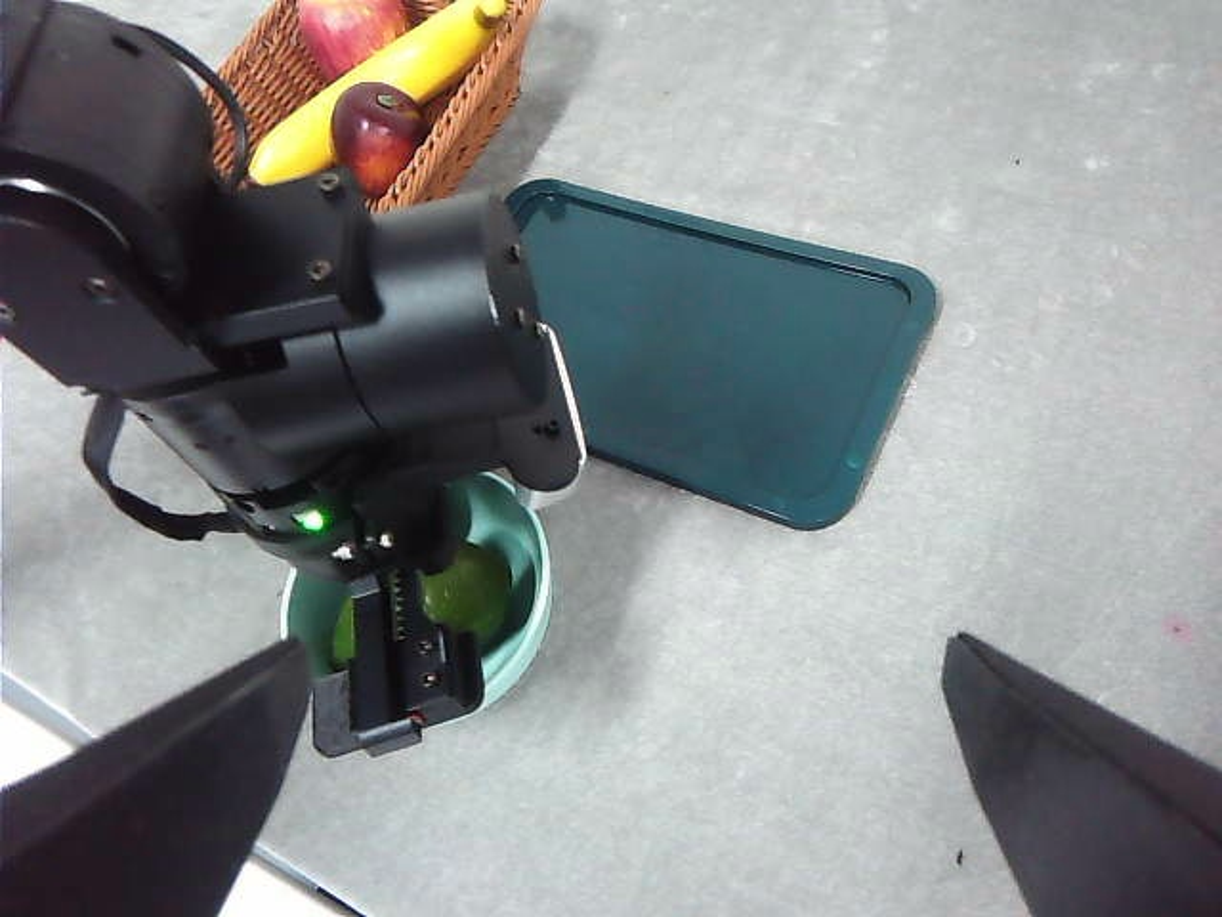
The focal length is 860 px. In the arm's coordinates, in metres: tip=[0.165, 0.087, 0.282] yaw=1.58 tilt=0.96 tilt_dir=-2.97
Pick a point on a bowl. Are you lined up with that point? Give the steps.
Bowl: at (520, 616)
Where the gripper would land if it went straight down: (770, 887)
Gap right in the image ≈ -0.102 m
Gap up in the image ≈ 0.109 m
Image right, in the arm's axes = (cos(yaw), sin(yaw)) = (cos(1.58), sin(1.58)) = (-0.009, 1.000)
Image up, in the arm's axes = (-sin(yaw), cos(yaw)) = (-1.000, -0.009)
Move = gap right · image right + gap up · image up = -0.102 · (-0.009, 1.000) + 0.109 · (-1.000, -0.009) = (-0.108, -0.103) m
New position = tip + move = (0.165, 0.087) + (-0.108, -0.103) = (0.057, -0.016) m
Length of the move = √((-0.108)² + (-0.103)²) = 0.149 m
Lined up (within 0.02 m)? 0.149 ≥ 0.02, so no
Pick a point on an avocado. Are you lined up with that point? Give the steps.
Avocado: at (468, 587)
Where the gripper would land if it went straight down: (770, 887)
Gap right in the image ≈ -0.115 m
Gap up in the image ≈ 0.110 m
Image right, in the arm's axes = (cos(yaw), sin(yaw)) = (cos(1.58), sin(1.58)) = (-0.009, 1.000)
Image up, in the arm's axes = (-sin(yaw), cos(yaw)) = (-1.000, -0.009)
Move = gap right · image right + gap up · image up = -0.115 · (-0.009, 1.000) + 0.110 · (-1.000, -0.009) = (-0.109, -0.116) m
New position = tip + move = (0.165, 0.087) + (-0.109, -0.116) = (0.056, -0.029) m
Length of the move = √((-0.109)² + (-0.116)²) = 0.159 m
Lined up (within 0.02 m)? 0.159 ≥ 0.02, so no
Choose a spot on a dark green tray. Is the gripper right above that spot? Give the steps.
Dark green tray: at (737, 362)
Where the gripper would land if it went straight down: (770, 887)
Gap right in the image ≈ 0.004 m
Gap up in the image ≈ 0.250 m
Image right, in the arm's axes = (cos(yaw), sin(yaw)) = (cos(1.58), sin(1.58)) = (-0.009, 1.000)
Image up, in the arm's axes = (-sin(yaw), cos(yaw)) = (-1.000, -0.009)
Move = gap right · image right + gap up · image up = 0.004 · (-0.009, 1.000) + 0.250 · (-1.000, -0.009) = (-0.250, 0.002) m
New position = tip + move = (0.165, 0.087) + (-0.250, 0.002) = (-0.085, 0.089) m
Length of the move = √((-0.250)² + 0.002²) = 0.250 m
Lined up (within 0.02 m)? 0.250 ≥ 0.02, so no
